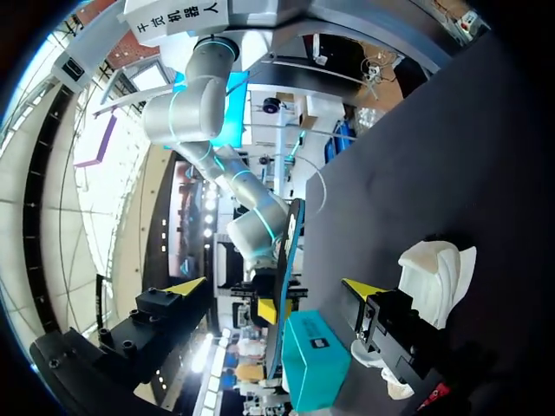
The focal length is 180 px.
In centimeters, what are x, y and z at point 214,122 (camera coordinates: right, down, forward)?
(-12.1, -17.8, 31.8)

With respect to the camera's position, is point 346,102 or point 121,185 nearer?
point 346,102

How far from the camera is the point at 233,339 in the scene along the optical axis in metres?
4.73

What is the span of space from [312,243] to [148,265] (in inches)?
228.35

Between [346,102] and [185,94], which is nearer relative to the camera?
[185,94]

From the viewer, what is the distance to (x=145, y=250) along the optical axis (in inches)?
176.70

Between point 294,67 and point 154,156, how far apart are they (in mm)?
5548

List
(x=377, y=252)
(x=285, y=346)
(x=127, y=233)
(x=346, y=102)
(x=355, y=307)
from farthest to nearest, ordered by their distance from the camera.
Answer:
(x=127, y=233), (x=346, y=102), (x=285, y=346), (x=377, y=252), (x=355, y=307)

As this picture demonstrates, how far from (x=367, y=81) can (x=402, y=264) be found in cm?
199.5

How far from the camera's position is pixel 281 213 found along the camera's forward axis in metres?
0.49

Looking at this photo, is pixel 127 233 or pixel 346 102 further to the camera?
pixel 127 233

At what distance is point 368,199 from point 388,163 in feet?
0.38

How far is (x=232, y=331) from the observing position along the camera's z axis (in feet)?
16.39

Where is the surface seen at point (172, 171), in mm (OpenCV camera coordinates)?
(-3645, -1454, 5616)

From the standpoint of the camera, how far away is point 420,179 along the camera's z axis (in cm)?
25.2

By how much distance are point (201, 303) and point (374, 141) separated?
0.48 m

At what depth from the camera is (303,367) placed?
0.63m

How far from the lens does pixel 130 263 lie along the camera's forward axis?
4.20m

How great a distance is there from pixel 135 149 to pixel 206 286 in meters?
6.14

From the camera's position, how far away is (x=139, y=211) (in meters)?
4.56

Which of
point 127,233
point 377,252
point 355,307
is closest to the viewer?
point 355,307

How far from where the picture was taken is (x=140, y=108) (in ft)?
10.43

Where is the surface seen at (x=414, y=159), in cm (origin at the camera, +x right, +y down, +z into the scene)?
(26.2, -10.1, 26.3)
